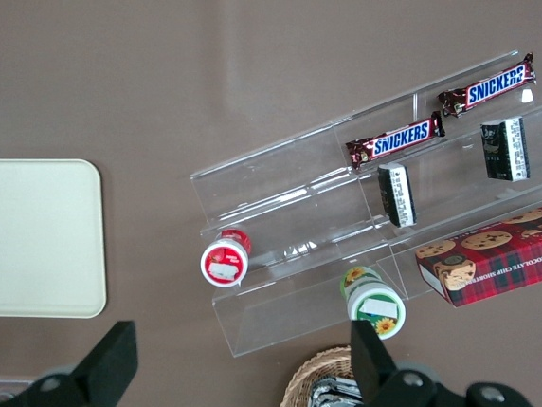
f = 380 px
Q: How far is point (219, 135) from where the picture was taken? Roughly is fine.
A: 57 cm
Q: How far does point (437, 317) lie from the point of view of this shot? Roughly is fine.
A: 60 cm
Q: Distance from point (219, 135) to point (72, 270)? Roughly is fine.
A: 32 cm
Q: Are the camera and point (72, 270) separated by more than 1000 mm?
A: no
